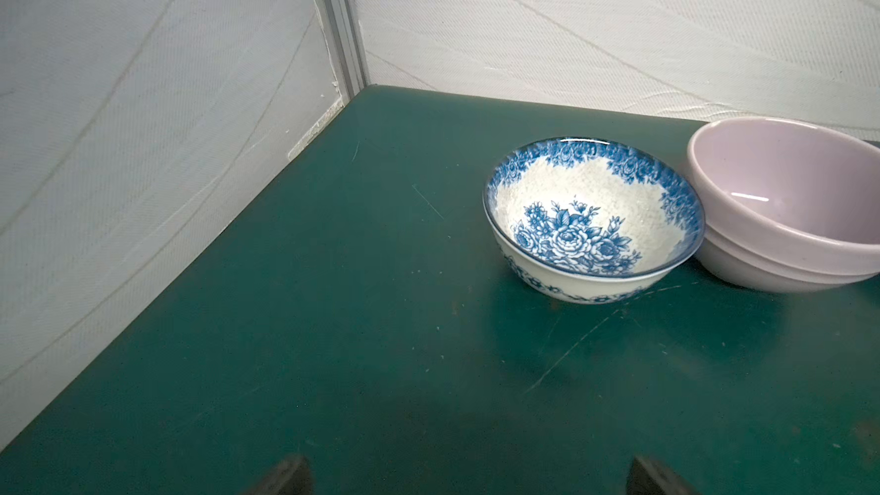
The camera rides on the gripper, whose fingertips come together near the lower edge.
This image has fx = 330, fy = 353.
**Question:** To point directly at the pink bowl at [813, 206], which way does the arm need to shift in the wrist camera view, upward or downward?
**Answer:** Looks like up.

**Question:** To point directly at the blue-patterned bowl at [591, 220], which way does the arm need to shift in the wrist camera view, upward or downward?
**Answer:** Looks like up.

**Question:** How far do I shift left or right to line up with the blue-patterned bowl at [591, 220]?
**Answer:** Probably 83 mm right.

